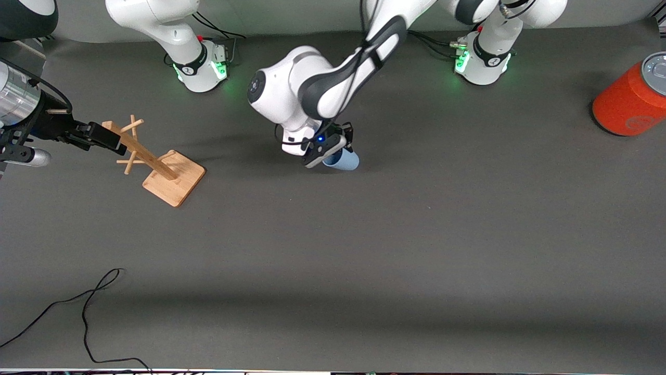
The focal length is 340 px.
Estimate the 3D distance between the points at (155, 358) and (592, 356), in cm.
119.6
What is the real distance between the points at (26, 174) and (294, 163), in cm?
94.2
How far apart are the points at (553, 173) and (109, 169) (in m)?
1.486
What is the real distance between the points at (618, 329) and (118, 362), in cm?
138.7
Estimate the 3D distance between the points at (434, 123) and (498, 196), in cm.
32.0
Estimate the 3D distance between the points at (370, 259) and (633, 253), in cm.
76.5
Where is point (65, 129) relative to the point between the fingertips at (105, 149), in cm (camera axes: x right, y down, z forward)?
1.2, -2.0, -11.9
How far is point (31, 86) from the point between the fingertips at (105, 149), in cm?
19.7
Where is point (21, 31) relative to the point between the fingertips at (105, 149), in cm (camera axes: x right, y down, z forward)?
5.5, -12.8, -24.9
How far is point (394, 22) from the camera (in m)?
0.619
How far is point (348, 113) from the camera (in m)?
1.202
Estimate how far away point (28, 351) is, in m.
0.983
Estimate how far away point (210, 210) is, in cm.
110.1
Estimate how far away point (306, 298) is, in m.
0.997
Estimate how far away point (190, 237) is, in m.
1.069
